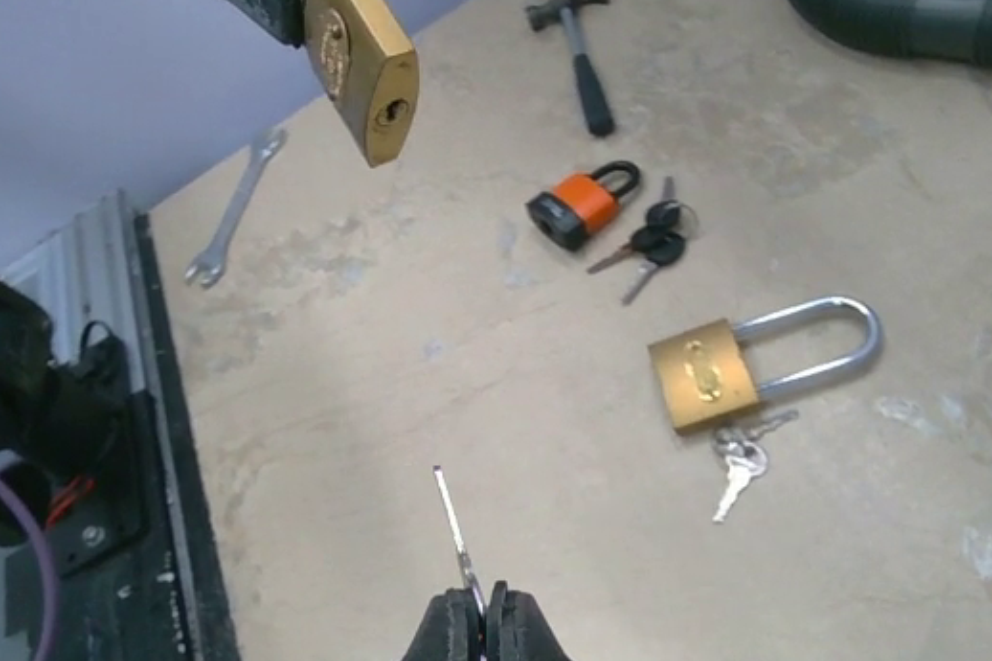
### Depth to the orange padlock seen at <577, 207>, please. (in mm) No need to be exact.
523 millimeters

### how long is the thing, the long-shackled brass padlock seen at <707, 380>
(in mm) No need to be exact.
116 millimeters

### Estimate how far the hammer seen at <565, 2> lies from the thin key seen at <661, 255> in the physical scene. (in mm) No need to be exact.
279 millimeters

